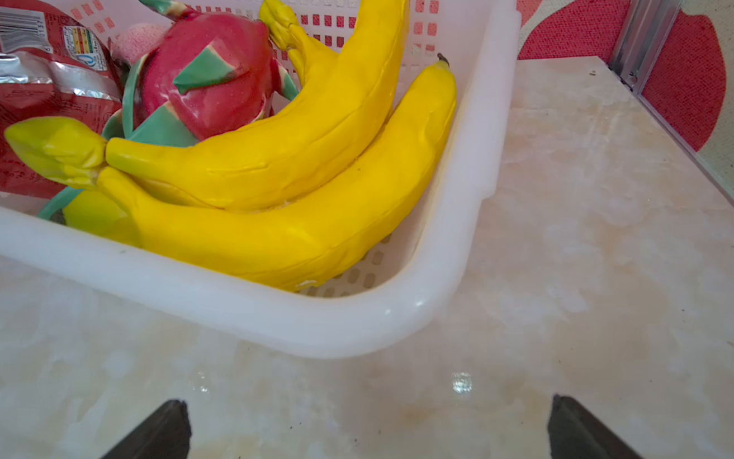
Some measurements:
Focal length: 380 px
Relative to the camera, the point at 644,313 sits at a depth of 207 mm.
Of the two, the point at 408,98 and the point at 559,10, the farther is the point at 559,10.
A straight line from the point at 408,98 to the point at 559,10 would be 339 mm long.
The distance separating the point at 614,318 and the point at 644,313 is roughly 17 mm.
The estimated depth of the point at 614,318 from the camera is 206 mm.
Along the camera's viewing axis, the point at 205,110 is 233 mm out.
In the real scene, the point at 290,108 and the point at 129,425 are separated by 158 mm, point to point.
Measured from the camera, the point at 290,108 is 166 mm away.
